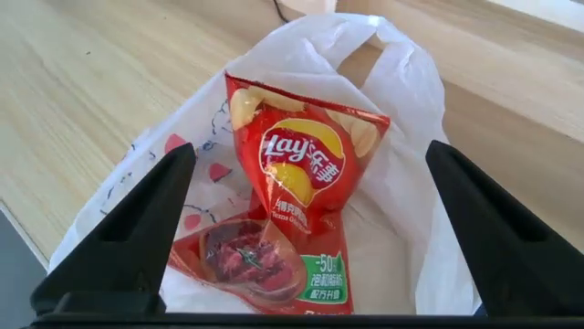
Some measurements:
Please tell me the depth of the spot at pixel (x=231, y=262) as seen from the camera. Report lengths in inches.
7.3 in

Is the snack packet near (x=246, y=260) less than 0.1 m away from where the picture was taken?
no

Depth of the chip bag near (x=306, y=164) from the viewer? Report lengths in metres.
0.212 m

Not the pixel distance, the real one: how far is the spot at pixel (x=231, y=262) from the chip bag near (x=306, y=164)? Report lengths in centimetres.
8.2 cm

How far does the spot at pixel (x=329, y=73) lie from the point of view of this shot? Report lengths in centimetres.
29.6 cm

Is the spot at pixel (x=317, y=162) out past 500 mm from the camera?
no

